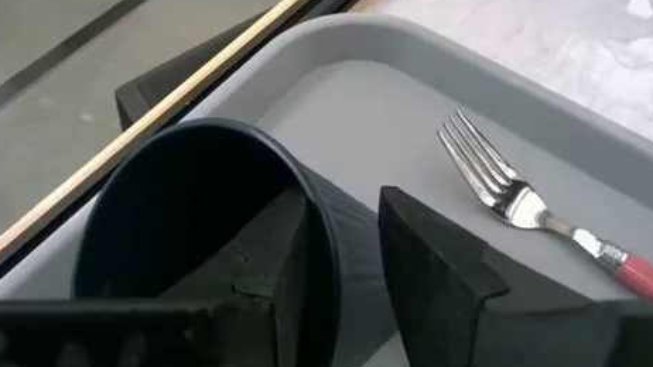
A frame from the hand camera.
[request] To get the light-grey tray at x=369, y=79 over to the red-handled fork at x=553, y=218, would it have to go right or left in the image?
[reply] Right
[request] For the gripper to reach the red-handled fork at x=553, y=218, is the correct image-space direction down or up?
[reply] Down
[request] Moving the light-grey tray at x=369, y=79 toward the red-handled fork at x=553, y=218: up or down, as seen in the picture?
[reply] Down
